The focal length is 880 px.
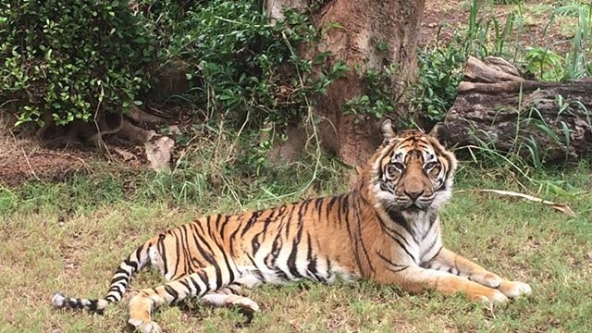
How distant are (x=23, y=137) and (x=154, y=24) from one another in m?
1.63

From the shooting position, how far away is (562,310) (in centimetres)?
508

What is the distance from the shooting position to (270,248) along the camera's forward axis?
579cm

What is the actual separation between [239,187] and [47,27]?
6.94ft

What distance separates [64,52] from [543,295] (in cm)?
453

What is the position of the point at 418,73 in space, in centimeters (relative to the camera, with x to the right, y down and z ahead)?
(110, -84, 794)

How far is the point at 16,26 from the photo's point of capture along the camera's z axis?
7.56m

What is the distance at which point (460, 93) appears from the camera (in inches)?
311

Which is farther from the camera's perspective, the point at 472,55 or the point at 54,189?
the point at 472,55

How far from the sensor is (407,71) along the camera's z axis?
25.3ft

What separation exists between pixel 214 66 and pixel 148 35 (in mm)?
746

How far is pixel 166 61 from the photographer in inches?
324

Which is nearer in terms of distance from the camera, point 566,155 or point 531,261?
point 531,261

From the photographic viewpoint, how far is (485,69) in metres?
8.12

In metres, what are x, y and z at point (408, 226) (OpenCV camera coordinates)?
(0.71, 0.38, 5.58)

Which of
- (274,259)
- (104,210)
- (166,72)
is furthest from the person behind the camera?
(166,72)

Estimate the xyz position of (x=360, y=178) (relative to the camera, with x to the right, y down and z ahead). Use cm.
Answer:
(43, 8, 596)

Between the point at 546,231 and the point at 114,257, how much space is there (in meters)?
3.11

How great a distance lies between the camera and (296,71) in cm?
755

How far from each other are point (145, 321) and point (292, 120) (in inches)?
124

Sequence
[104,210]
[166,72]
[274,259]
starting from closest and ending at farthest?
[274,259], [104,210], [166,72]

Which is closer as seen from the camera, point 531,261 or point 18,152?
point 531,261

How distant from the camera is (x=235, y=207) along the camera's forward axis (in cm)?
702
